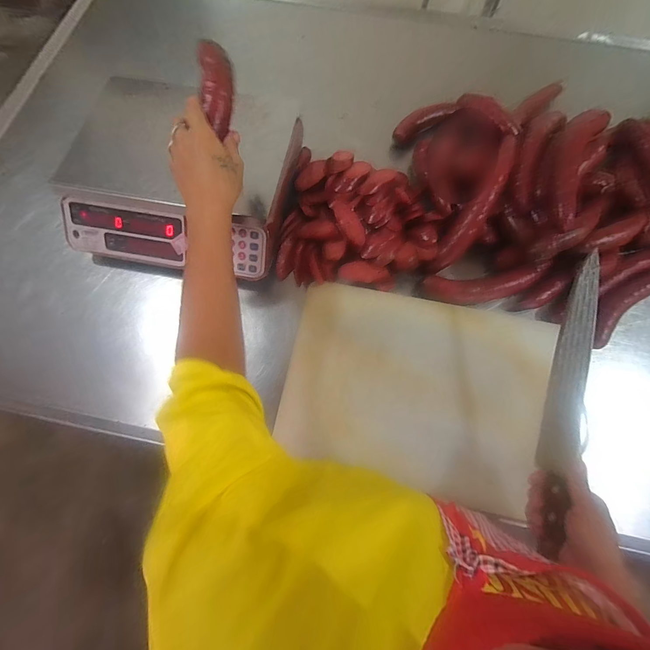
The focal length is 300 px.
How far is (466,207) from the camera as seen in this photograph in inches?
19.40

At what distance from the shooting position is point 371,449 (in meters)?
0.439

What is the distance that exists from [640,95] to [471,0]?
107.7 cm

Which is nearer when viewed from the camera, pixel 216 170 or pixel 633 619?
pixel 633 619

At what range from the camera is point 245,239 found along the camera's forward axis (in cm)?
49.0

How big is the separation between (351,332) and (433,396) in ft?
0.520

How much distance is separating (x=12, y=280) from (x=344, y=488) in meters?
0.687

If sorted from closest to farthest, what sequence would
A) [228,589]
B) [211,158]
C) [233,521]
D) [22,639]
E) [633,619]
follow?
[228,589] → [233,521] → [633,619] → [211,158] → [22,639]

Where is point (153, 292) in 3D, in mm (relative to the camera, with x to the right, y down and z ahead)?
(-306, -57, 543)

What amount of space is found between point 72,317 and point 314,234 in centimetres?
44.6

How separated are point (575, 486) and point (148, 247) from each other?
67.0cm

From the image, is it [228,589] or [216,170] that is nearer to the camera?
[228,589]

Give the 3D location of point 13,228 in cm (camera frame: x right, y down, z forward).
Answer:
(-60.2, -18.7, 58.9)

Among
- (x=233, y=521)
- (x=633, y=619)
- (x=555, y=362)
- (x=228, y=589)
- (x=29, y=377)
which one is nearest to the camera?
(x=228, y=589)

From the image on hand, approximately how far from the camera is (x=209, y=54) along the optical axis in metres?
0.359

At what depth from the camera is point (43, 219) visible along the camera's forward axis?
0.591m

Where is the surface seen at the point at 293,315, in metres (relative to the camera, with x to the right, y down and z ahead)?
(-0.055, -0.017, 0.533)

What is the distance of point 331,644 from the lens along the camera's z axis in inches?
5.73

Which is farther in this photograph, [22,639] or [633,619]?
[22,639]

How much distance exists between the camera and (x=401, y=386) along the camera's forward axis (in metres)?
0.474

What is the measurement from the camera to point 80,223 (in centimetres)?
50.9

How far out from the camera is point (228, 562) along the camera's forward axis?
157 mm

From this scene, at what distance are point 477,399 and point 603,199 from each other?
38.9 cm
